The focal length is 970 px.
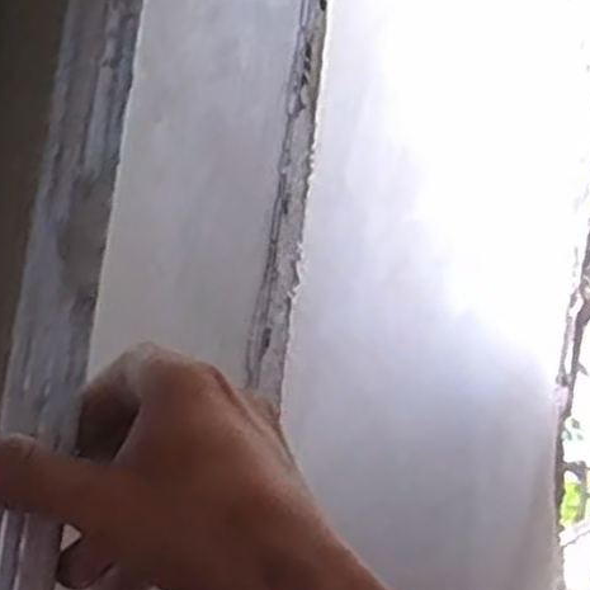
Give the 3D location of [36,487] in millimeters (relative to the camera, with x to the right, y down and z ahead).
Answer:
(-88, 65, 325)

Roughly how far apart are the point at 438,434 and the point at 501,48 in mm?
525

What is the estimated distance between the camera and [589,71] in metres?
1.273

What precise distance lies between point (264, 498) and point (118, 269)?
15.0cm

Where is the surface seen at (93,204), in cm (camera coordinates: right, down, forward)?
(-7.6, -3.3, 37.3)

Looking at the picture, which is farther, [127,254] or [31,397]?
[127,254]

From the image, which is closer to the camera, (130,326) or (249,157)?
(130,326)

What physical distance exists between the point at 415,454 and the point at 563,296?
52.0 cm

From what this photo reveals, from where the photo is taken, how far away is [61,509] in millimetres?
321

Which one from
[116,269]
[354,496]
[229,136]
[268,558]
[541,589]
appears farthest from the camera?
[541,589]

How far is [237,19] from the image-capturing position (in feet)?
1.681

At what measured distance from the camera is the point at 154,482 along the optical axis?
0.312 metres

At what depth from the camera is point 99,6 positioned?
15.29 inches

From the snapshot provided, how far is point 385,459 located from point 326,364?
0.124 m

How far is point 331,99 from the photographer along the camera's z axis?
693 mm

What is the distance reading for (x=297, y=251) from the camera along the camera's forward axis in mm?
666

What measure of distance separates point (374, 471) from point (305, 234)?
21.5 centimetres

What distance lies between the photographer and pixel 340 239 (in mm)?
715

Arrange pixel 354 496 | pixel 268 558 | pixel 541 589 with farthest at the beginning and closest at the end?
1. pixel 541 589
2. pixel 354 496
3. pixel 268 558

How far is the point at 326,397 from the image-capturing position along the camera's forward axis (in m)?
0.705

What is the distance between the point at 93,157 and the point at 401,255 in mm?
449

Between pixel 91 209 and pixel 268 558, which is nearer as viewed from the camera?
pixel 268 558

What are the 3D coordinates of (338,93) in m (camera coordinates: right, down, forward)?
(0.031, -0.140, 0.699)
